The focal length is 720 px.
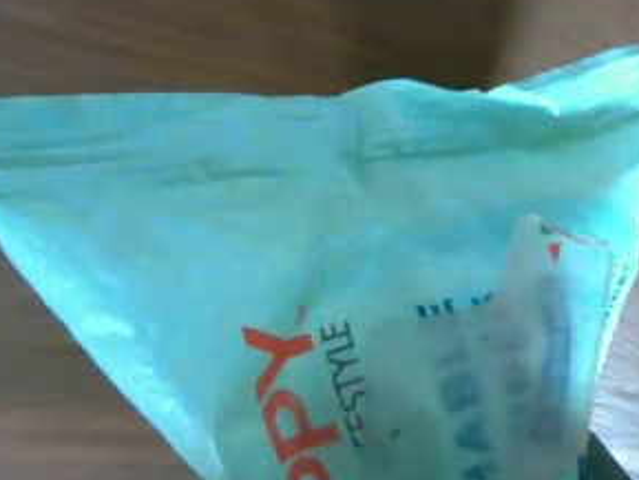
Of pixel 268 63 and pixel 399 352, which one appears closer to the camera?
pixel 399 352

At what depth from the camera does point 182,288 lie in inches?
3.37

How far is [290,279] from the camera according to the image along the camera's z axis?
83 millimetres

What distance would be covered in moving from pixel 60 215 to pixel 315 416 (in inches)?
1.69

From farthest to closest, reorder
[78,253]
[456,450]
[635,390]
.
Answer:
[635,390] → [78,253] → [456,450]

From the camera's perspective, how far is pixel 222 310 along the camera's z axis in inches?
3.23

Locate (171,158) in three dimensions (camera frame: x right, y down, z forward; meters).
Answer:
(-0.018, -0.010, 0.093)

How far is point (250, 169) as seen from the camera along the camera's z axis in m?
0.092

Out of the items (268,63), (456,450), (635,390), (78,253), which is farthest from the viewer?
(635,390)

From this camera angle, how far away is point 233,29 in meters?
0.109

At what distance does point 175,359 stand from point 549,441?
0.041 meters

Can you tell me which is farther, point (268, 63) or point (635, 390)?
point (635, 390)

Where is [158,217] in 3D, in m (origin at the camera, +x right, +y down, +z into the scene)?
(-0.019, -0.003, 0.091)

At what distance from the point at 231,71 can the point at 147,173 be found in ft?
0.087

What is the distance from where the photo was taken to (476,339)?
70 mm

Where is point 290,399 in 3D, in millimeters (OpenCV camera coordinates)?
(-2, 15, 70)

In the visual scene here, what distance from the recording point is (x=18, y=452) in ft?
0.414

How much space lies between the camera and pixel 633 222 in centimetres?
9.3

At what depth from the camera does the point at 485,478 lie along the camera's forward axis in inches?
2.59

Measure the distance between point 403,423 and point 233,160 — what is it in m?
0.041

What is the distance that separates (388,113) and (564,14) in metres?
0.044

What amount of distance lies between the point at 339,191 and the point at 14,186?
0.129ft

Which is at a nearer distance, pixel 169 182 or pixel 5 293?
pixel 169 182
